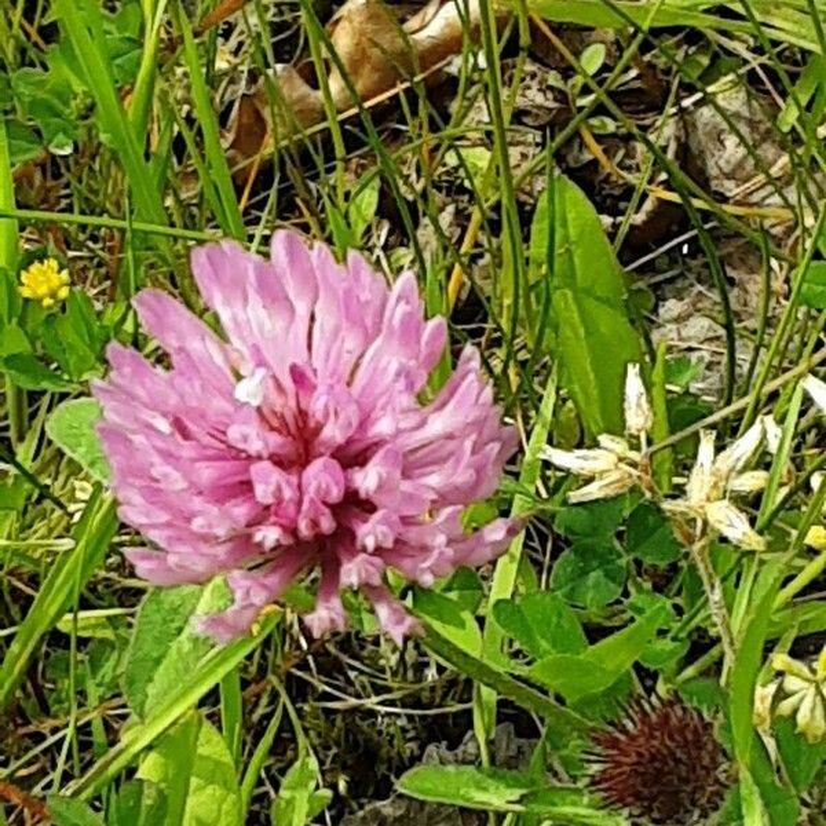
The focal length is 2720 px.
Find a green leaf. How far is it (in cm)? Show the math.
Pixel: (587, 309)
Endpoints: (562, 176), (606, 430)
Size in the image = sqrt((606 - 562)**2 + (430 - 176)**2) = 258 px
Actual size ~ 2.3 cm
Depth = focal length * actual size / size in the image = 2720 * 2.3 / 258 = 24.2 cm
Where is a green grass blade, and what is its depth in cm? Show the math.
Pixel: (512, 562)
Endpoints: (479, 738), (554, 369)
Size in the image = sqrt((554 - 479)**2 + (738 - 369)**2) = 377 px
Actual size ~ 3.2 cm
Depth = focal length * actual size / size in the image = 2720 * 3.2 / 377 = 23.1 cm
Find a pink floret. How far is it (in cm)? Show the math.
Pixel: (300, 438)
Endpoints: (110, 351), (515, 529)
Size in the image = sqrt((515 - 110)**2 + (529 - 351)**2) = 442 px
Actual size ~ 3.2 cm
Depth = focal length * actual size / size in the image = 2720 * 3.2 / 442 = 19.7 cm
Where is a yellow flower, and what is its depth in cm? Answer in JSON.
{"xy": [44, 282], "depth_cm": 25.6}
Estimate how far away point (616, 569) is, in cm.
22.5
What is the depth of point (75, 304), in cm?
25.2
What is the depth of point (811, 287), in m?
0.234
